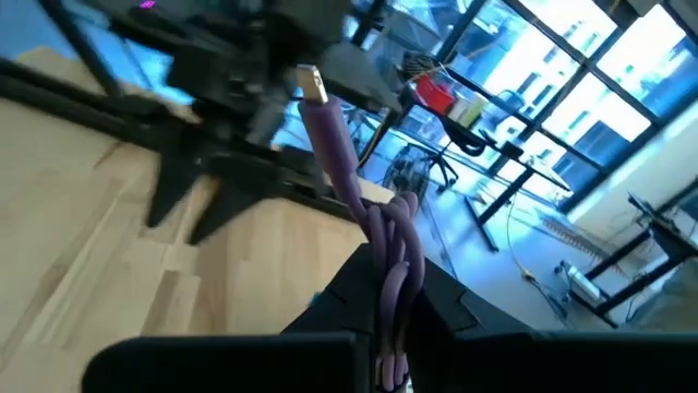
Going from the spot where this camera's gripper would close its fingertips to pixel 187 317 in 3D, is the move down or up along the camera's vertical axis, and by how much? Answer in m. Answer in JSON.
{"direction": "down", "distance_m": 0.117}

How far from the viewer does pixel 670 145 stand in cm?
422.8

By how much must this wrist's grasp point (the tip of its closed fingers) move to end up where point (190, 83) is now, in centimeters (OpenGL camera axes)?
(-12.0, 9.4, -12.3)

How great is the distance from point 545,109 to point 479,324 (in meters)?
4.683

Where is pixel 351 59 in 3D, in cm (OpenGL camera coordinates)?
(-1.5, 44.6, -114.4)

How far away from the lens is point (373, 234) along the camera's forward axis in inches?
3.45

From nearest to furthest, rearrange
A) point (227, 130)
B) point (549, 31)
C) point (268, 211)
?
point (227, 130) → point (268, 211) → point (549, 31)

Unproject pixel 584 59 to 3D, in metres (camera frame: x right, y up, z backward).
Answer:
(2.456, 1.484, -3.780)

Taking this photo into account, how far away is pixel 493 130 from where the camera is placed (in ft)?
9.062

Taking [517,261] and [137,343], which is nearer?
[137,343]

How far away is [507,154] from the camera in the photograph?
261.7 centimetres

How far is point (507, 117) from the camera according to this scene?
3.543 m

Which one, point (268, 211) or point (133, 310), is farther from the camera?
point (268, 211)

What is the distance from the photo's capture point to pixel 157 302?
1.281ft

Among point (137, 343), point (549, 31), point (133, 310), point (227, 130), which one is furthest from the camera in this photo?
point (549, 31)

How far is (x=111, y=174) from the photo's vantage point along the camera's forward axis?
1.592 feet

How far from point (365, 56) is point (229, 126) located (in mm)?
1123

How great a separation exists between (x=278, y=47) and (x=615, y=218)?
564.3cm

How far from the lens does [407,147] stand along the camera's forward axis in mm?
3486

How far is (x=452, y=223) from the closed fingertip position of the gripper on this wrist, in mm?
3072

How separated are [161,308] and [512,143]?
8.728 ft

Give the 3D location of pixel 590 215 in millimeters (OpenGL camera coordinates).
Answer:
(3167, -249, -4746)

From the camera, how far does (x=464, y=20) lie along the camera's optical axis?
3.384m

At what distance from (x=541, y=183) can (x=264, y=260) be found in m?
4.854

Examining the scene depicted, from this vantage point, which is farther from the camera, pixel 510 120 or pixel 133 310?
pixel 510 120

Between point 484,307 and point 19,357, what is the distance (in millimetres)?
402

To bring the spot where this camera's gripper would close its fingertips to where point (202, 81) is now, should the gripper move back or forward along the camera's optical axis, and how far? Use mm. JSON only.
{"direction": "forward", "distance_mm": 122}
